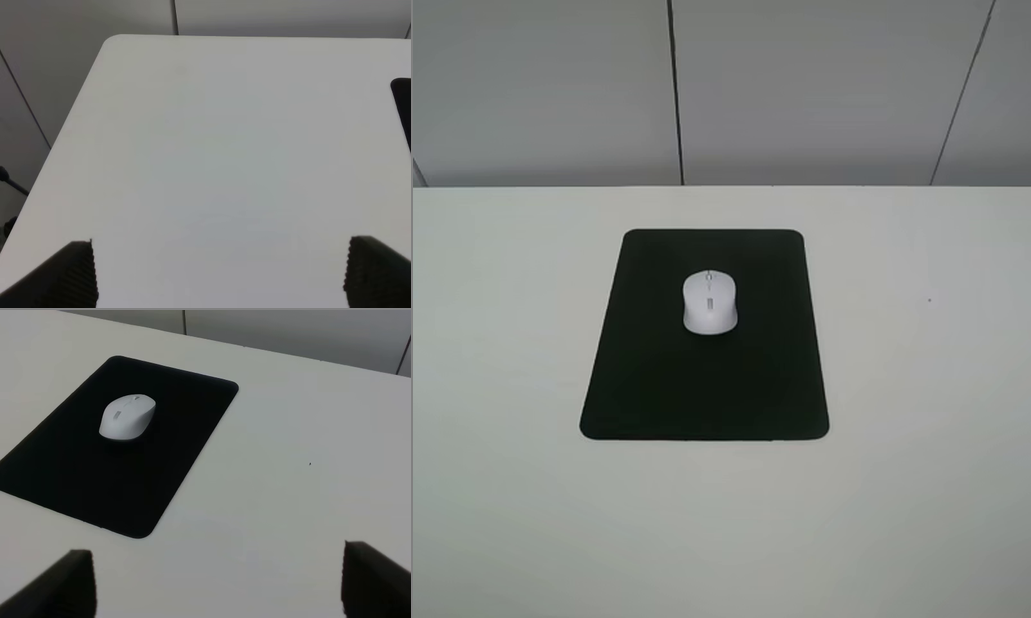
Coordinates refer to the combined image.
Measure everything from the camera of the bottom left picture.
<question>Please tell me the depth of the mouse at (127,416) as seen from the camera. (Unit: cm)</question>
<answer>It's about 53.0 cm away.</answer>
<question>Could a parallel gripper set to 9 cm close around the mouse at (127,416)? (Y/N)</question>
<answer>Y</answer>
